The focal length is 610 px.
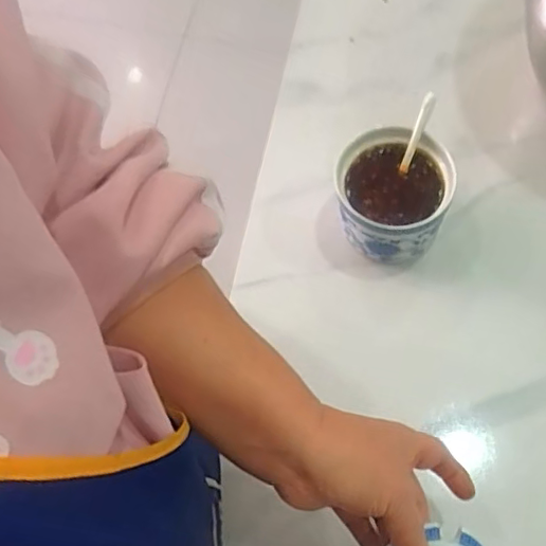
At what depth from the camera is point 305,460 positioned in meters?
0.303

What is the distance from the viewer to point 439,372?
0.484 meters

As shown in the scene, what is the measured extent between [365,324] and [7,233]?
0.347 m

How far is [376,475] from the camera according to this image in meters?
0.310

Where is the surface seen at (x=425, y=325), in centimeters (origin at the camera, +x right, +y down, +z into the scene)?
(12.9, 4.4, 50.4)

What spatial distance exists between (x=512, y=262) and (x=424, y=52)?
0.806 feet

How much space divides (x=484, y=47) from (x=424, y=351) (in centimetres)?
32.0

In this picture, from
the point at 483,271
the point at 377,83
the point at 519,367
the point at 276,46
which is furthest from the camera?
the point at 276,46

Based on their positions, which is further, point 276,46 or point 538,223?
point 276,46

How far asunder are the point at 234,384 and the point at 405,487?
110mm

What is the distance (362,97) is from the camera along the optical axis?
61.8 cm

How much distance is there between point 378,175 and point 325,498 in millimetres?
293

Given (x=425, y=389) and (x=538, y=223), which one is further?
(x=538, y=223)

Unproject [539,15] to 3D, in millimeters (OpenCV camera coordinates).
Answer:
(219, -209, 508)

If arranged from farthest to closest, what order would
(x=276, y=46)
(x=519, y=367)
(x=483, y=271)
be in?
(x=276, y=46) > (x=483, y=271) > (x=519, y=367)

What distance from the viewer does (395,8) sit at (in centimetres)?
66.3

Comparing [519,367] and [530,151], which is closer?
[519,367]

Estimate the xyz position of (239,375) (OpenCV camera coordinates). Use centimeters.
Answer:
(-1.6, 5.2, 31.1)

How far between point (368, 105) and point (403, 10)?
0.128 m

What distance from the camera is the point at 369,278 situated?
0.525 meters

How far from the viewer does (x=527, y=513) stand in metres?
0.422

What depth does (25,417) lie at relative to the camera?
217 mm

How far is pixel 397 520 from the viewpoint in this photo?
311 millimetres
